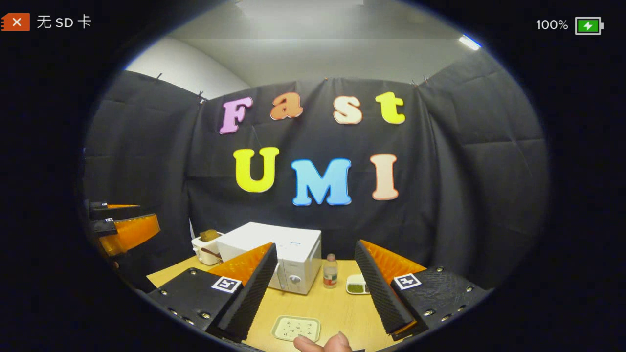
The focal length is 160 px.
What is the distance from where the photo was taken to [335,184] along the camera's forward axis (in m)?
0.846

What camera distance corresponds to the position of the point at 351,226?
0.822 metres

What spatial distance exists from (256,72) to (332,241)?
2.818m

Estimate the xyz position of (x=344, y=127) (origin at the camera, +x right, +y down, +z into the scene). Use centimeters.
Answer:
(17.6, -34.1, 85.6)

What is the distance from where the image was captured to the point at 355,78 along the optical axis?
86.8 centimetres

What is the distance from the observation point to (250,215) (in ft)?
2.946

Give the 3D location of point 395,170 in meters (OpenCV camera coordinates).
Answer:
(0.462, -0.059, 0.807)

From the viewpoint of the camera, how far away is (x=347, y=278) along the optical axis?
1.786 ft

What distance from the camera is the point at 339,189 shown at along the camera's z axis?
0.842m

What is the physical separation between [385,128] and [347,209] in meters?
0.587

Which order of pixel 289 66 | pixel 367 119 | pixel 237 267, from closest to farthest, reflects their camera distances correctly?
1. pixel 237 267
2. pixel 367 119
3. pixel 289 66

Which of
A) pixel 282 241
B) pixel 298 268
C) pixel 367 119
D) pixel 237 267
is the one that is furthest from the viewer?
pixel 367 119

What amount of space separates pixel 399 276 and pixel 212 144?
1.226 metres

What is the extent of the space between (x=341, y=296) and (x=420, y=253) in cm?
64.4

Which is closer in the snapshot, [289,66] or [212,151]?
[212,151]

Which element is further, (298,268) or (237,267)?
(298,268)

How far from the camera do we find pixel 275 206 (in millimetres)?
884

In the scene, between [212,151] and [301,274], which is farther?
[212,151]

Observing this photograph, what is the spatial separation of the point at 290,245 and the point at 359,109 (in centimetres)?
90.9

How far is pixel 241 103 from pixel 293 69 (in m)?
1.675

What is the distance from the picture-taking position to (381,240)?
2.586ft

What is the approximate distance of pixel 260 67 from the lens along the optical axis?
175.3 cm

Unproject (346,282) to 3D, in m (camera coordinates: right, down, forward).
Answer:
(0.137, 0.507, 0.528)
